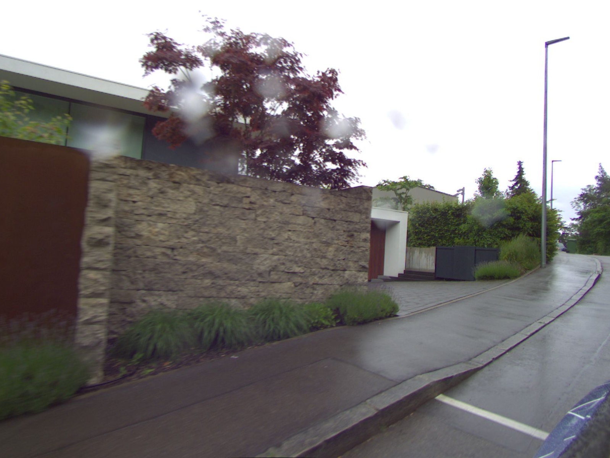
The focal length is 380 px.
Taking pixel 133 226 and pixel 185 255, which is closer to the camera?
pixel 133 226

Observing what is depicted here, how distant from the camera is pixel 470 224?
1605 cm

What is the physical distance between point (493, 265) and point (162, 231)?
1047cm

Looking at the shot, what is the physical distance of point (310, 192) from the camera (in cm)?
586

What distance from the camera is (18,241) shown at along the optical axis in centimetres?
296

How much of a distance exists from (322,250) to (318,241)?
148 millimetres

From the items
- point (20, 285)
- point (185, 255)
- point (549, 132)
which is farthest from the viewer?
point (549, 132)

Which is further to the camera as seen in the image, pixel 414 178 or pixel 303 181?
pixel 414 178

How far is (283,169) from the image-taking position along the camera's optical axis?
7.13 meters

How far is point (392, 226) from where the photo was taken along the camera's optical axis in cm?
1699

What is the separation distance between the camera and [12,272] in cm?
292

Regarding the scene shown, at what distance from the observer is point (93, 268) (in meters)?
3.14

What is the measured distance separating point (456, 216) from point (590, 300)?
29.1 feet

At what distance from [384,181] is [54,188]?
1010 inches

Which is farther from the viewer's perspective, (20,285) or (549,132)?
(549,132)

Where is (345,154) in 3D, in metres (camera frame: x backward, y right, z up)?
(-6.83, 0.72, 1.28)

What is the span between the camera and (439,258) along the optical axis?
14812mm

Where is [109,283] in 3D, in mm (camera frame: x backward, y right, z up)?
(-4416, -2364, -633)

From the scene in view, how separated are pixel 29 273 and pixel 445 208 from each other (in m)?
16.8

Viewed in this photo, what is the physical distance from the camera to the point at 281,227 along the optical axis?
559 centimetres

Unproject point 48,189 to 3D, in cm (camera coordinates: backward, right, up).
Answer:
(-305, -217, 32)

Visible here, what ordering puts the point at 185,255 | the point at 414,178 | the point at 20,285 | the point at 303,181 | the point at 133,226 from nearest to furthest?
the point at 20,285
the point at 133,226
the point at 185,255
the point at 303,181
the point at 414,178

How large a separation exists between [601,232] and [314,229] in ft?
228
